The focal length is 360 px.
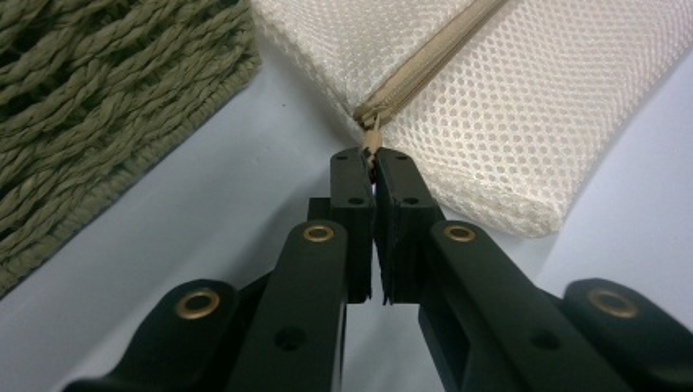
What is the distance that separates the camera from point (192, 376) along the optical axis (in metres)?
0.048

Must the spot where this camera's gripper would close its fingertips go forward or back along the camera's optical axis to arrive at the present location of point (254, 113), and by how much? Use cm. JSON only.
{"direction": "forward", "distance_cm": 2.2}

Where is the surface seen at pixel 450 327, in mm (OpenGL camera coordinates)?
(20, -26, -70)

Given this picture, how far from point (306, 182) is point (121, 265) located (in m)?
0.062

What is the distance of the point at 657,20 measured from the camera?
0.536ft

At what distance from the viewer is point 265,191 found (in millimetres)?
119

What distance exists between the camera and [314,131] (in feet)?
0.428

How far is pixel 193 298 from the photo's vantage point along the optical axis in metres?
0.063

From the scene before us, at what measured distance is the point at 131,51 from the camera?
0.086m

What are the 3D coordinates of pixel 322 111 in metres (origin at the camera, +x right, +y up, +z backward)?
(-0.009, 0.032, -0.134)

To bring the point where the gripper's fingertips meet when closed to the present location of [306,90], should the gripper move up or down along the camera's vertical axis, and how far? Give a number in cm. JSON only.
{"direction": "up", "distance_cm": 3.6}

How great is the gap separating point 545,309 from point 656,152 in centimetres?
13.6

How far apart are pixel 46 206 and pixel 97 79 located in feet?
0.122

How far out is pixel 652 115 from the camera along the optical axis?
153mm

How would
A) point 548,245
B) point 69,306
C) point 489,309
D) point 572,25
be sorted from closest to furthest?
point 489,309, point 69,306, point 548,245, point 572,25

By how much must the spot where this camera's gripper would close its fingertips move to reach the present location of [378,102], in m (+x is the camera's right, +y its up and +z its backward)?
(0.006, 0.026, -0.008)

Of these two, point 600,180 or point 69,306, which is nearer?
point 69,306

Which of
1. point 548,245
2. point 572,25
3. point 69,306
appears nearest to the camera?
point 69,306

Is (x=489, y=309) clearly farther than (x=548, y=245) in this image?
No

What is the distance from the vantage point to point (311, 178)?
0.404 feet

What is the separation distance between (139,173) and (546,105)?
0.487 feet

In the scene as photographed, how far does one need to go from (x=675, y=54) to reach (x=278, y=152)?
7.33 inches

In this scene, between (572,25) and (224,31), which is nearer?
(224,31)

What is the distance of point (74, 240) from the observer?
4.18 inches

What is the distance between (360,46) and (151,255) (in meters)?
0.101

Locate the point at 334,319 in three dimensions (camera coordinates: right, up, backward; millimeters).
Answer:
(-2, -19, -55)

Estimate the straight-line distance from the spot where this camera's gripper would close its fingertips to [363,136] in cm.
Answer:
1.7
